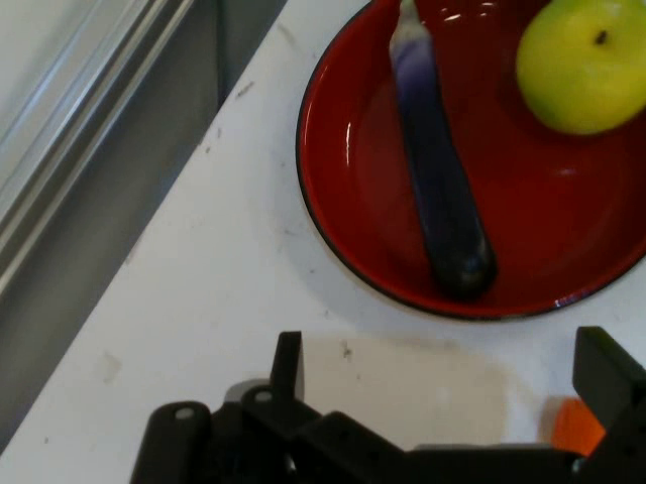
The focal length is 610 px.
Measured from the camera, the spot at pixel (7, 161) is 51 cm away.
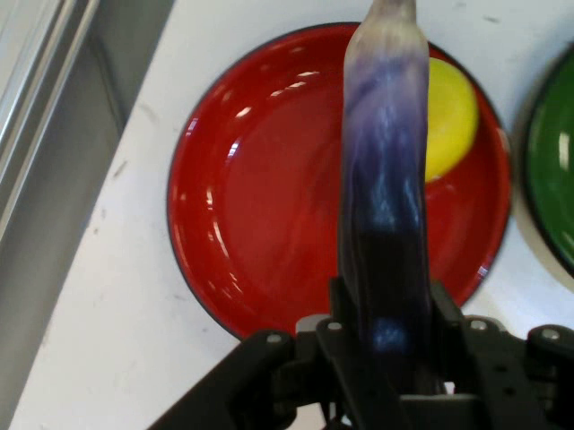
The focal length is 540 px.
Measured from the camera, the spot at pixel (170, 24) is 48 cm away.
